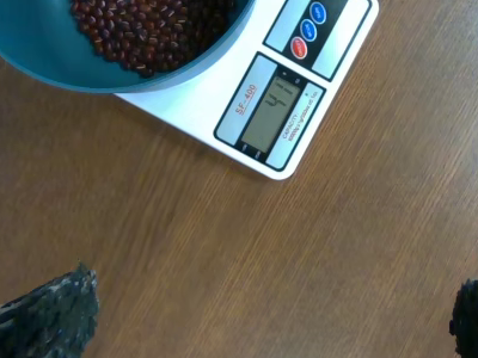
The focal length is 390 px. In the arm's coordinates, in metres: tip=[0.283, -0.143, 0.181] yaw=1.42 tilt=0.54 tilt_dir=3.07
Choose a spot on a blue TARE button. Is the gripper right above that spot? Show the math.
Blue TARE button: pixel (317, 8)
Going straight down, the gripper lands at: (293, 228)
Offset right in the image ≈ 0.017 m
Offset up in the image ≈ 0.156 m
Image right, in the arm's axes = (cos(yaw), sin(yaw)) = (cos(1.42), sin(1.42)) = (0.150, 0.989)
Image up, in the arm's axes = (-sin(yaw), cos(yaw)) = (-0.989, 0.150)
Move = offset right × image right + offset up × image up = 0.017 × (0.150, 0.989) + 0.156 × (-0.989, 0.150) = (-0.152, 0.040) m
New position = tip + move = (0.283, -0.143) + (-0.152, 0.040) = (0.131, -0.103) m
Distance to move = √((-0.152)² + 0.040²) = 0.157 m
Lined up (within 0.02 m)? 0.157 ≥ 0.02, so no
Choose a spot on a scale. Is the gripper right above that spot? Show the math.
Scale: pixel (250, 106)
Going straight down, the gripper lands at: (293, 228)
Offset right in the image ≈ -0.030 m
Offset up in the image ≈ 0.085 m
Image right, in the arm's axes = (cos(yaw), sin(yaw)) = (cos(1.42), sin(1.42)) = (0.150, 0.989)
Image up, in the arm's axes = (-sin(yaw), cos(yaw)) = (-0.989, 0.150)
Move = offset right × image right + offset up × image up = -0.030 × (0.150, 0.989) + 0.085 × (-0.989, 0.150) = (-0.089, -0.017) m
New position = tip + move = (0.283, -0.143) + (-0.089, -0.017) = (0.194, -0.160) m
Distance to move = √((-0.089)² + (-0.017)²) = 0.091 m
Lined up (within 0.02 m)? 0.091 ≥ 0.02, so no
